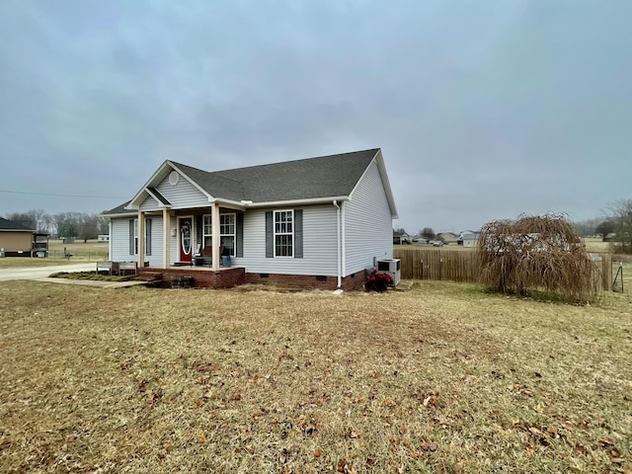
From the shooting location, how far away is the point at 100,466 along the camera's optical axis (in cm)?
225

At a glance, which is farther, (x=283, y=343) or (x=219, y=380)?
(x=283, y=343)

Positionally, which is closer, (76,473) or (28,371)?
(76,473)

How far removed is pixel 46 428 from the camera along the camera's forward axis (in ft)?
8.77

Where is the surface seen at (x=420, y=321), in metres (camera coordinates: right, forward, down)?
(2.23, 6.09, 1.81)

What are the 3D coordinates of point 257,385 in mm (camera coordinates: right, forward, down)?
(-713, 3453, 1803)

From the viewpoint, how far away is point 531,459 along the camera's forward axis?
91.9 inches

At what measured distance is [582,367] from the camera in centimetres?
399

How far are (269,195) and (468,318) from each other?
8.10m

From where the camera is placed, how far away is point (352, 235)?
10.8m

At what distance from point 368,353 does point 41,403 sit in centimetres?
398

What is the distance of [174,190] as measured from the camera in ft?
37.6

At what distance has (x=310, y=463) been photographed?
230 centimetres

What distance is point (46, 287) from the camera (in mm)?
10047

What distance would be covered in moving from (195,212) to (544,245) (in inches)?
512

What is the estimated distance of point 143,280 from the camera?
37.3ft

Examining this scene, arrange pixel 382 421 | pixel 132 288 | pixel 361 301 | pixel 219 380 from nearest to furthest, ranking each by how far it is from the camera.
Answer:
pixel 382 421 → pixel 219 380 → pixel 361 301 → pixel 132 288

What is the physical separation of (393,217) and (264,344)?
46.7 ft

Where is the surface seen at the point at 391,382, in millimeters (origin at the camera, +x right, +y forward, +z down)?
(930, 3504, 1793)

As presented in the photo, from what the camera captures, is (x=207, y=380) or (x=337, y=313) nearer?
(x=207, y=380)

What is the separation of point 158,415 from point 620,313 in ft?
34.0

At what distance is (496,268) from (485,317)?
3984 mm

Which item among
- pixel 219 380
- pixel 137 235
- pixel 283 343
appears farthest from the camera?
pixel 137 235
